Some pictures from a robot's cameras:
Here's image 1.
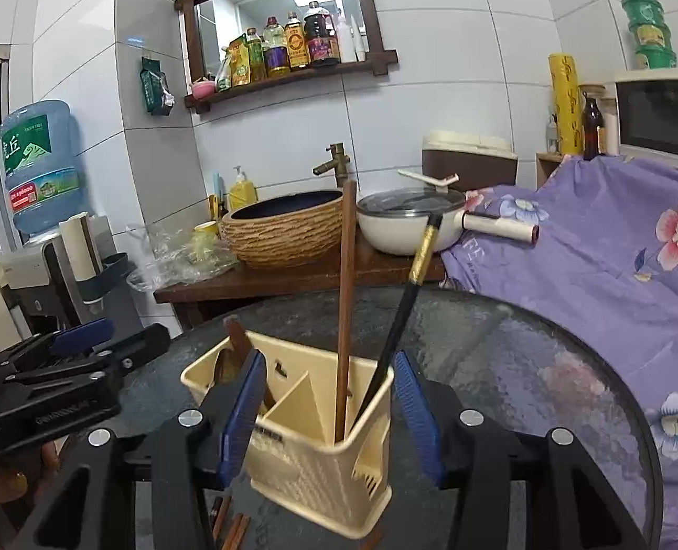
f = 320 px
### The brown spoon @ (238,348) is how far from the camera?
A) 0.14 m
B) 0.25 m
B)

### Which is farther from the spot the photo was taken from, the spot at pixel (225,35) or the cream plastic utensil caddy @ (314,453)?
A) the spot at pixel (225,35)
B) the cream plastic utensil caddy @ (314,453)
A)

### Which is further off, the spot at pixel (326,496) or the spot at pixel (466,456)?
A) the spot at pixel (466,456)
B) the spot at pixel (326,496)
B)

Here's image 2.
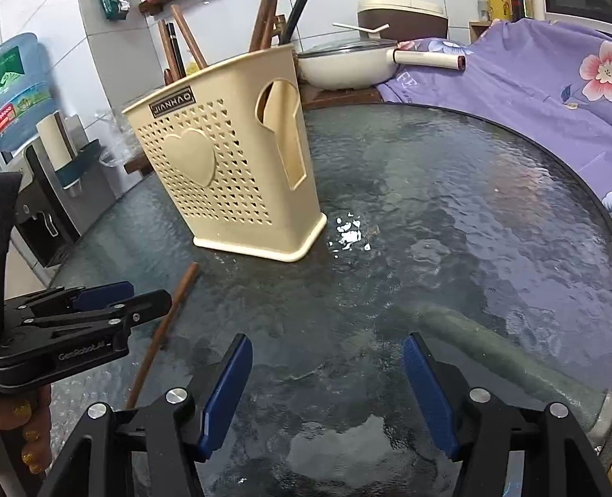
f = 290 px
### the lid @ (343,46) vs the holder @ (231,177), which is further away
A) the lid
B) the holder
A)

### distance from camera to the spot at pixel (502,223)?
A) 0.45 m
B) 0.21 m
B)

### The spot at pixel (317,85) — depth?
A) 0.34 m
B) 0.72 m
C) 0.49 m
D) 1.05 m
B)

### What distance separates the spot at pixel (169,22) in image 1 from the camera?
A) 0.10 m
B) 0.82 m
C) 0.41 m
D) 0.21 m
B)

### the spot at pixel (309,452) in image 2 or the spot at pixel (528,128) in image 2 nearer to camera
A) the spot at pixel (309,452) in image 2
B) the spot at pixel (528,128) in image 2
A)

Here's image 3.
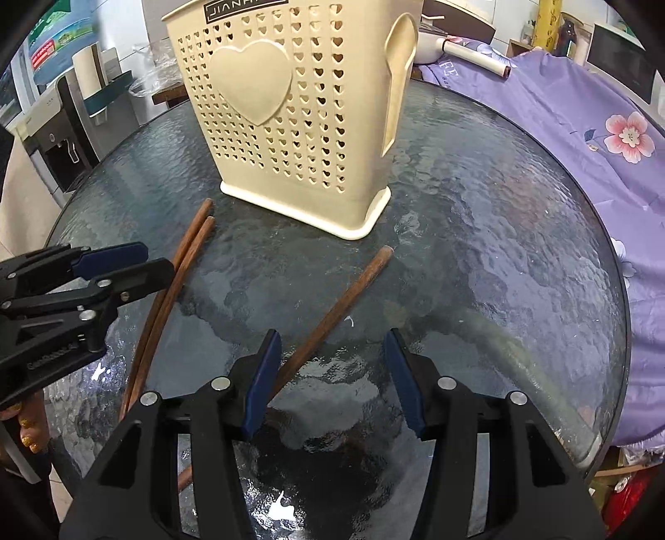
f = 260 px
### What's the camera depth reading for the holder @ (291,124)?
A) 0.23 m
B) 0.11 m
B)

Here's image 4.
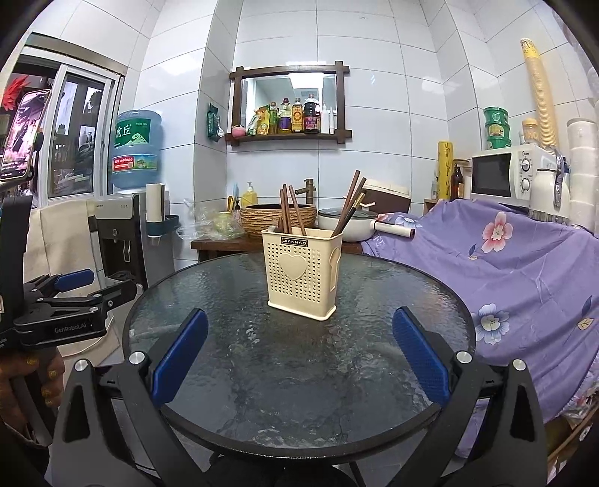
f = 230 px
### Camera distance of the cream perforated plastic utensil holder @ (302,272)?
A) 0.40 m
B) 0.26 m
A)

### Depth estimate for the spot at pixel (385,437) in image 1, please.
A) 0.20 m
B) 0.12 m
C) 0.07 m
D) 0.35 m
A)

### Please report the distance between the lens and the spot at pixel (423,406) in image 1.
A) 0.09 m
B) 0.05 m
A)

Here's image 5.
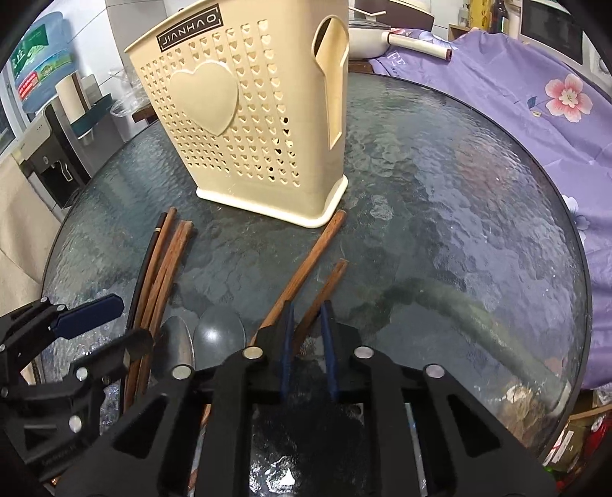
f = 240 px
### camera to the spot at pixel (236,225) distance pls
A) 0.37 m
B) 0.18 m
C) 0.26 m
B)

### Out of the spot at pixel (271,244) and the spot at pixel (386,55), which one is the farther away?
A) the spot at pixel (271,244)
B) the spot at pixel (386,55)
B)

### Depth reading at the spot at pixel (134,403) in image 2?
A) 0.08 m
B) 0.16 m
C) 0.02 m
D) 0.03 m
B)

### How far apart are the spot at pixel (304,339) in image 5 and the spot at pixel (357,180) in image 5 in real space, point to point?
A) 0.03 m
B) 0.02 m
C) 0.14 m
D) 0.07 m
C)

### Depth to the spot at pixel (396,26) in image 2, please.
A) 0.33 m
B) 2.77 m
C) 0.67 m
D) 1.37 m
C)

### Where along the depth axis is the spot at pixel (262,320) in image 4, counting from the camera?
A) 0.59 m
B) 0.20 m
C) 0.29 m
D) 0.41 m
D)

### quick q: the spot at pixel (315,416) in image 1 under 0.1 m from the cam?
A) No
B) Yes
A)

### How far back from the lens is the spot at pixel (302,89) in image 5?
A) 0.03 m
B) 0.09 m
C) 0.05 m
B)

